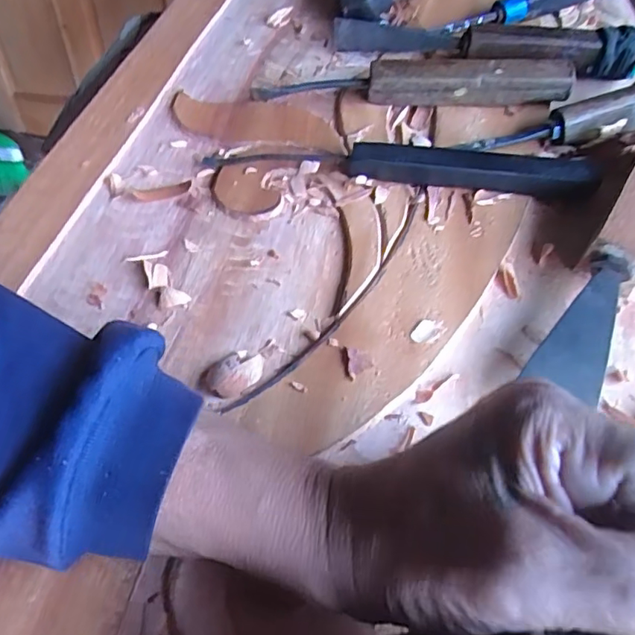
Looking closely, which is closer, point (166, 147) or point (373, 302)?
point (373, 302)

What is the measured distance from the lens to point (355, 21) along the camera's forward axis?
414mm

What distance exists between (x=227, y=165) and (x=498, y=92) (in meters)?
0.192

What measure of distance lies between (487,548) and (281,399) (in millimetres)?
143

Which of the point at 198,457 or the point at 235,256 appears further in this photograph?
the point at 235,256

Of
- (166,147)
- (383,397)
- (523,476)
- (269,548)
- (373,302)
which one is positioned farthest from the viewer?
(166,147)

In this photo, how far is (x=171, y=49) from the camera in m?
0.438

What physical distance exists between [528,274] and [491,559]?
0.211 metres

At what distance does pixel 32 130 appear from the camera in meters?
1.683

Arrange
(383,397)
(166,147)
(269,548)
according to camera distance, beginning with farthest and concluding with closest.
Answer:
(166,147) > (383,397) > (269,548)

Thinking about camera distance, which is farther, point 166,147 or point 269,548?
point 166,147

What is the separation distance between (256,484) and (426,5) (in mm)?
452

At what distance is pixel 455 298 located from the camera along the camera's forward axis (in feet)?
0.995

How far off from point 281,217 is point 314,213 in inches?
0.81

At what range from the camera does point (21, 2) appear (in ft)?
4.609

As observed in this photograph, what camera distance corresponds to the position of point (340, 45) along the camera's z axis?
0.427 metres

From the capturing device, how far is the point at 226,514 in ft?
0.613

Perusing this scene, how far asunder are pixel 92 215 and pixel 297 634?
26.3cm

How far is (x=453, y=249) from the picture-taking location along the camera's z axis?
0.322 m

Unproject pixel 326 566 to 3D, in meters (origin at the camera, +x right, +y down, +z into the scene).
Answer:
(0.003, 0.081, 0.179)

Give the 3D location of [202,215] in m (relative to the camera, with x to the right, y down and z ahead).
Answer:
(-0.072, -0.064, 0.344)

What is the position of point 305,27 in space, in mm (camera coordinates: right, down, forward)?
(-9, -235, 445)

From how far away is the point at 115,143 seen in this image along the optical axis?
37.9 cm
